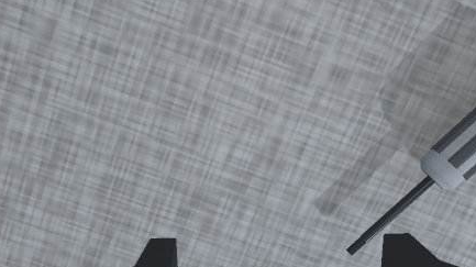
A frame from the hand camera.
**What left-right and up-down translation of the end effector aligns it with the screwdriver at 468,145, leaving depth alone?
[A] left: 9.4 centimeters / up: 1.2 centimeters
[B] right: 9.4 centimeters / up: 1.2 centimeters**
B

